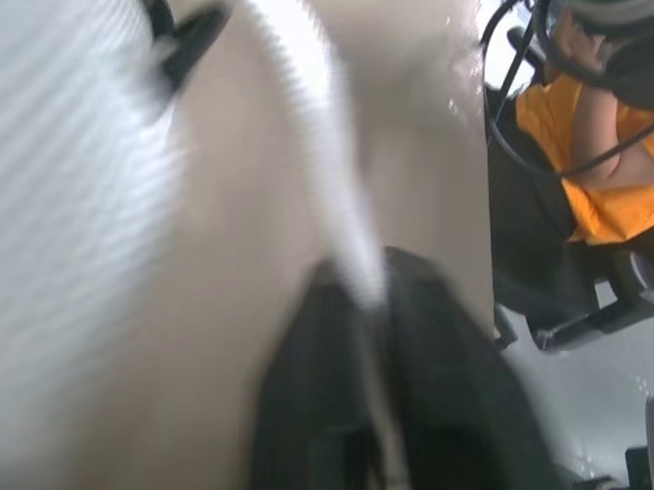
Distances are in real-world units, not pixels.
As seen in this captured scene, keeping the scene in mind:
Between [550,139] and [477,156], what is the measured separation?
75.8 cm

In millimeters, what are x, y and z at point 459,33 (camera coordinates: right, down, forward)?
(77, -123, 297)

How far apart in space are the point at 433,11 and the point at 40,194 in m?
0.251

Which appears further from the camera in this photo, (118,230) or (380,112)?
(380,112)

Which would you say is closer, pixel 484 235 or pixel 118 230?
pixel 118 230

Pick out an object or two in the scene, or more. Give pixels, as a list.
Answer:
- white strap (308, 129)

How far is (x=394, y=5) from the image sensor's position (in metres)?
0.262

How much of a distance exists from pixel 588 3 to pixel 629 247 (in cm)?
80.5

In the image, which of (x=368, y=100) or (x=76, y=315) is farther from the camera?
(x=368, y=100)

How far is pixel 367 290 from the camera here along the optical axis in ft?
0.245

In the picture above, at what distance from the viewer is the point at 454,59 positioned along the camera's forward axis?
10.83 inches

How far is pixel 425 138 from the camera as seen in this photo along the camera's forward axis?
222mm

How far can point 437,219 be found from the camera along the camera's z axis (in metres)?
0.197

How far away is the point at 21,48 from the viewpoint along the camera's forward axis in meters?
0.105

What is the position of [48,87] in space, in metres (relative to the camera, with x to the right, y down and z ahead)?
(-0.059, -0.033, 0.108)

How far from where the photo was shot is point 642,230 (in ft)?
2.956

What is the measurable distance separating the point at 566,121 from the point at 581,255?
10.07 inches

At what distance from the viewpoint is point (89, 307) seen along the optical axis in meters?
0.107
